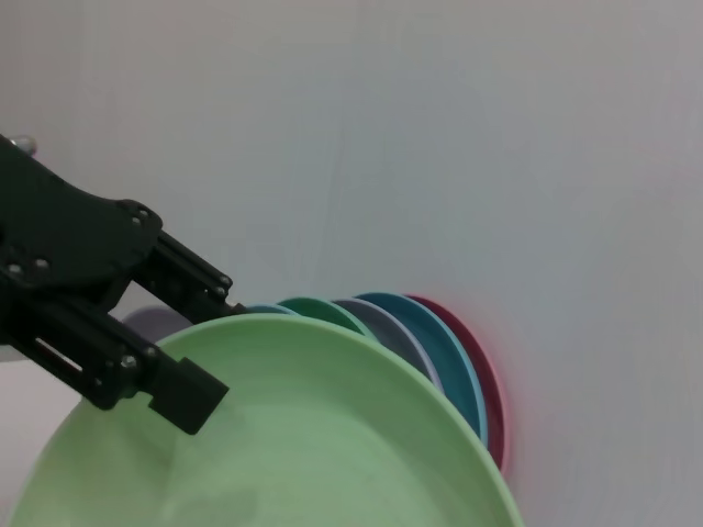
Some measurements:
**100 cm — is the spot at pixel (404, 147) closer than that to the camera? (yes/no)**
Yes.

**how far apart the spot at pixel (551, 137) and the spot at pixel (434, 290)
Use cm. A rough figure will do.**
14 cm.

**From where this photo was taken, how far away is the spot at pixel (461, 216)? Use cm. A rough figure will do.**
50 cm.

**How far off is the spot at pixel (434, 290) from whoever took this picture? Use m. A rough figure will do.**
0.52 m.

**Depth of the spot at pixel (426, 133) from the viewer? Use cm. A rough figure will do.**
52 cm.

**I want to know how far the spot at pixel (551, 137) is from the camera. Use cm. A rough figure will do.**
46 cm.

